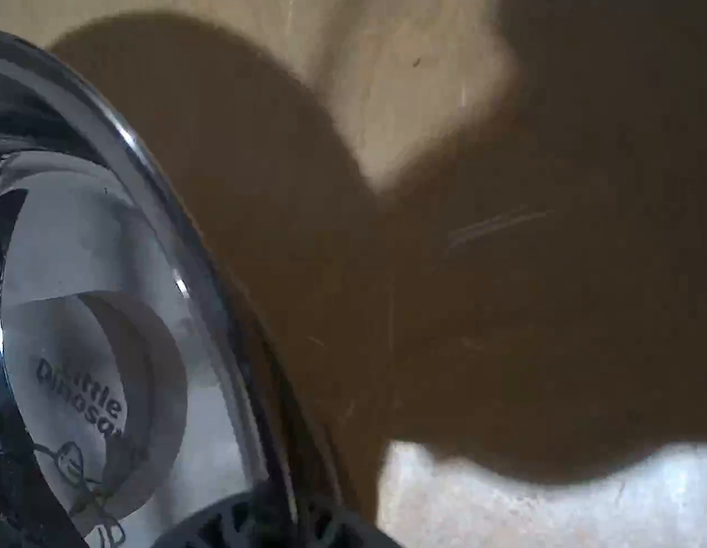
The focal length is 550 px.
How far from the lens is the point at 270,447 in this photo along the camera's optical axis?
0.087m

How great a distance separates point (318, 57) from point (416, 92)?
2.7 cm

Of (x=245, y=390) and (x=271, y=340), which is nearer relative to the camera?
(x=245, y=390)

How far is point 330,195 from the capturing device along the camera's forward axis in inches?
5.52

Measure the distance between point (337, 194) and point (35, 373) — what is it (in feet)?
0.404

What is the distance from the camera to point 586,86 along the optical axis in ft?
0.384

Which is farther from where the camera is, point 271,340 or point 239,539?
point 271,340

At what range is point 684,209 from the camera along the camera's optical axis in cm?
11.1

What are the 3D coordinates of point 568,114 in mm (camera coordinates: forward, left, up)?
(119, -46, 34)

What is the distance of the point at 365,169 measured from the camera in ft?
0.448

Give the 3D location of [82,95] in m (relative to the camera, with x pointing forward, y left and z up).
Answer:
(0.091, 0.047, 0.033)

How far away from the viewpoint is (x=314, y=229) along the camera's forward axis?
0.469 feet

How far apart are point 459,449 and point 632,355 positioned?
4.5cm

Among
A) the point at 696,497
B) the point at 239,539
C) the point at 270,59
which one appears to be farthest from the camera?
the point at 270,59

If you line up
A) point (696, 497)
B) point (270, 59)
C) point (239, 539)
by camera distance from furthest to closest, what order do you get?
point (270, 59), point (696, 497), point (239, 539)

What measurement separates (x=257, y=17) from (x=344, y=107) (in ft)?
0.119

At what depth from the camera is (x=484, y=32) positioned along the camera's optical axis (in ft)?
0.406

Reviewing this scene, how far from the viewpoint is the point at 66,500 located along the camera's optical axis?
0.171 m

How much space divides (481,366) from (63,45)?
0.549ft

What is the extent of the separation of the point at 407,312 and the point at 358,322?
1.3 centimetres

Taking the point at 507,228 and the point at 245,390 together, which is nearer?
the point at 245,390

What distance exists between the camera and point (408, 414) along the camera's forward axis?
0.137 m

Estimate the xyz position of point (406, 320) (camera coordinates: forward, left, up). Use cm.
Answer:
(13.5, -1.3, -1.1)
